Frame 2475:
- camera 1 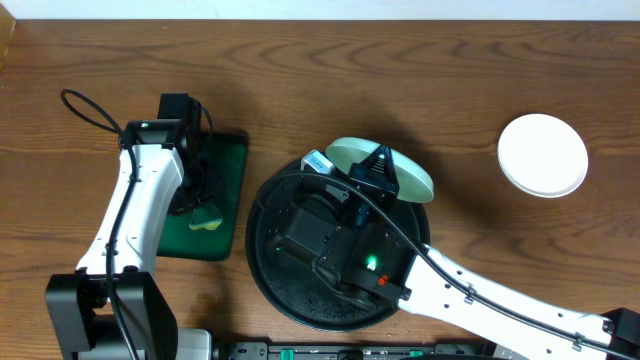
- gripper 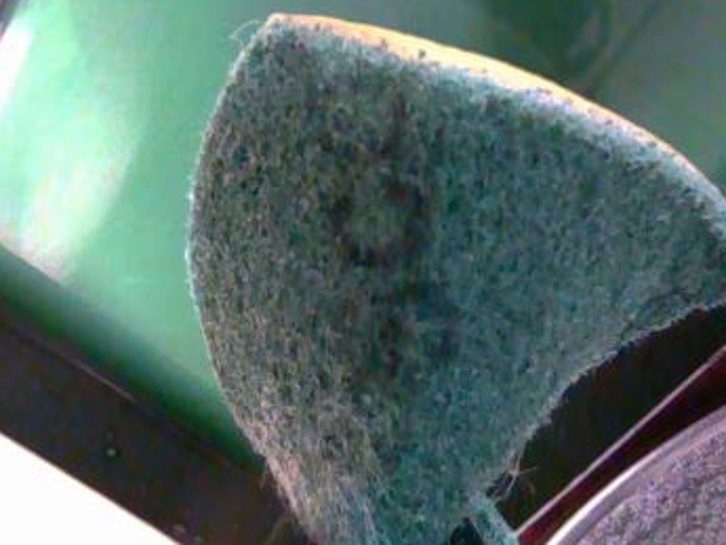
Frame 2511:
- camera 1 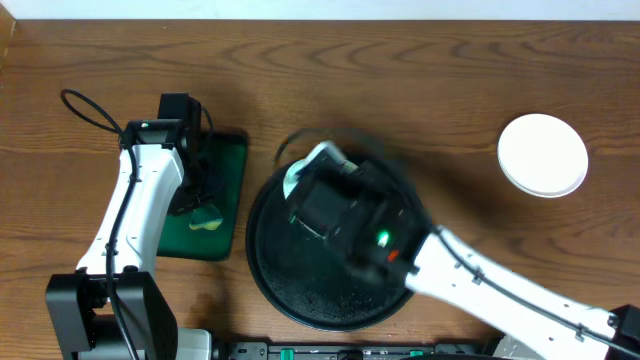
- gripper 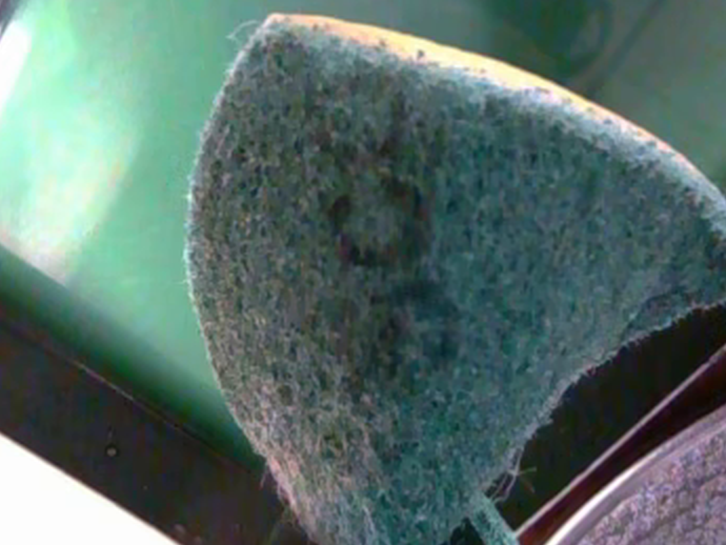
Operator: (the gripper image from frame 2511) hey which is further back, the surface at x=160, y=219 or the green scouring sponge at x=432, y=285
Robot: the surface at x=160, y=219
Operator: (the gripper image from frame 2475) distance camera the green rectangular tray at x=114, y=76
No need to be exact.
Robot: 7 in
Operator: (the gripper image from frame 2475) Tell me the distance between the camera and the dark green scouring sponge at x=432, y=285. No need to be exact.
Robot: 3 in
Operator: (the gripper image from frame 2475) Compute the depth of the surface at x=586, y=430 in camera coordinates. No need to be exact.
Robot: 7 in
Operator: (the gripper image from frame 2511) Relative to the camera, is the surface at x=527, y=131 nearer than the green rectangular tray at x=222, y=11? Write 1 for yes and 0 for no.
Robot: 1
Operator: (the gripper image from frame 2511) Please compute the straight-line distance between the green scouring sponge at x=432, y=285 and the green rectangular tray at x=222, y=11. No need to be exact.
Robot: 5 in
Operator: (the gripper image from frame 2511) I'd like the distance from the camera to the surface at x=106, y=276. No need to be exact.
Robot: 8 in
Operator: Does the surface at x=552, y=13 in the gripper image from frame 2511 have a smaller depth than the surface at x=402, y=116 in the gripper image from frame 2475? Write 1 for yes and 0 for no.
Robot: 0
